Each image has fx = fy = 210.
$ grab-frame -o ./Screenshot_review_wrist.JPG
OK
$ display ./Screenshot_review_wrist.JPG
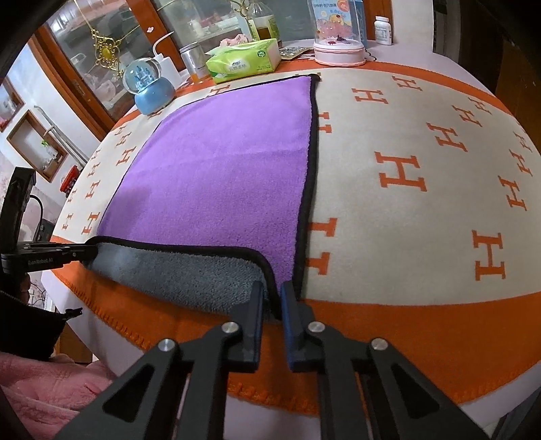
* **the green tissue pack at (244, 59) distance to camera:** 0.289 m
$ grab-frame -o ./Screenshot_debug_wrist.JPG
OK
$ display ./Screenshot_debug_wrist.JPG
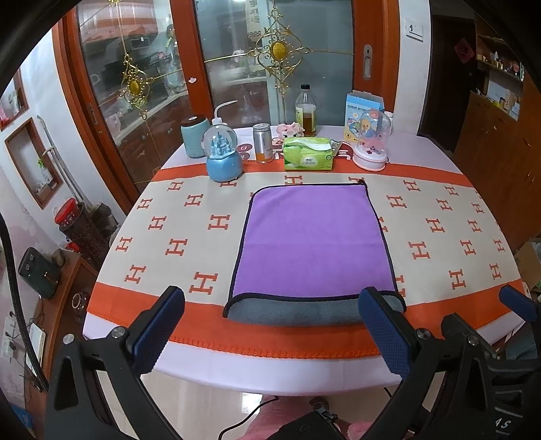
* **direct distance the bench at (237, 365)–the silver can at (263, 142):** 0.543 m
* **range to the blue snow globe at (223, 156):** 0.511 m
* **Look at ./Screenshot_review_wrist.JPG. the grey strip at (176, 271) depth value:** 0.162 m
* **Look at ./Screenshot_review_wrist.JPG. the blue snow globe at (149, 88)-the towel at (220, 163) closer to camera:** The towel
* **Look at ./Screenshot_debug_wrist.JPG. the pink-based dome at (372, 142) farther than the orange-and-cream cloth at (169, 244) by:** 0.070 m
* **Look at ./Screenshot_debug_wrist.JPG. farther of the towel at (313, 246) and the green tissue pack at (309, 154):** The green tissue pack
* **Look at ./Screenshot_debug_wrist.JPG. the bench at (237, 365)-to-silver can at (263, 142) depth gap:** 0.298 m
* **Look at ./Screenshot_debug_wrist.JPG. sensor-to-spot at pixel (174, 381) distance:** 0.786 m
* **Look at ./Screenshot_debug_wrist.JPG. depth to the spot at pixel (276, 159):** 0.612 m
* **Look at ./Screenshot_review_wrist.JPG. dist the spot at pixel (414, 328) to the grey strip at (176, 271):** 0.189 m
